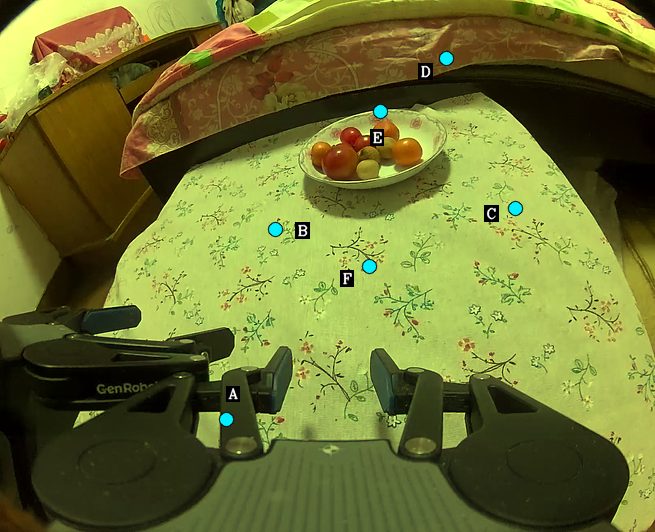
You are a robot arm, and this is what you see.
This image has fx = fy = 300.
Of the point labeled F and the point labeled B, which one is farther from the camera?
The point labeled B
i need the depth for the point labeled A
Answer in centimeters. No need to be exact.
7 centimetres
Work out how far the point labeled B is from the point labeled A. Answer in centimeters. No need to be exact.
29 centimetres
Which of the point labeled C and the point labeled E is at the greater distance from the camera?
The point labeled E
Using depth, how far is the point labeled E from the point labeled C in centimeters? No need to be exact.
24 centimetres
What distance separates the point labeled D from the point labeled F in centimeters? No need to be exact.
37 centimetres
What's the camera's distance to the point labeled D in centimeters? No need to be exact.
35 centimetres
